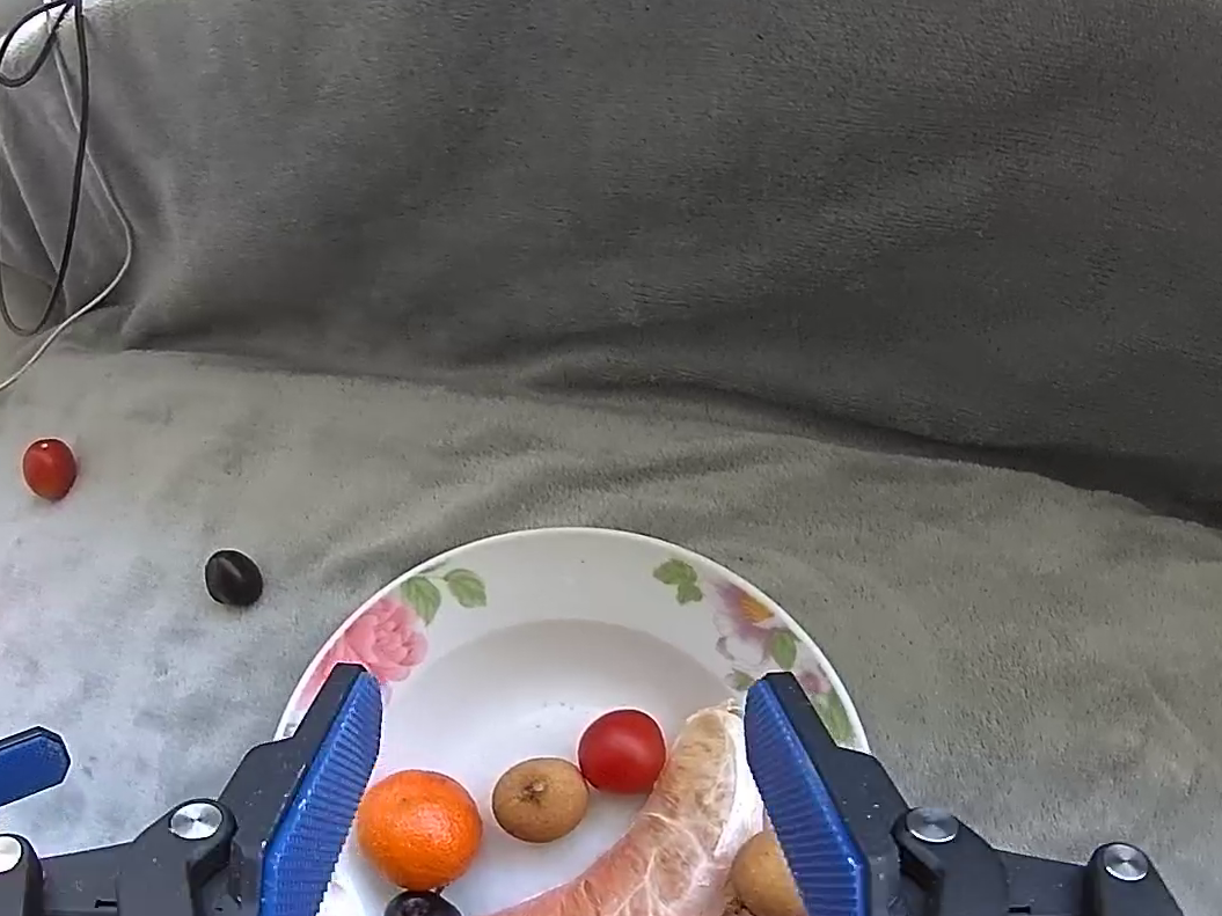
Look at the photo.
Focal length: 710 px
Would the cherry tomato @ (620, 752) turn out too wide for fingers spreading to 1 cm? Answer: Yes
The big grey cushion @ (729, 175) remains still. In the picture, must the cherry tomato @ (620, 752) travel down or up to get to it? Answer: Up
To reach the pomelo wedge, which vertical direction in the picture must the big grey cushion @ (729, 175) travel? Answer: Down
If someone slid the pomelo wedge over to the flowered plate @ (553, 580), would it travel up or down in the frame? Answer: Up
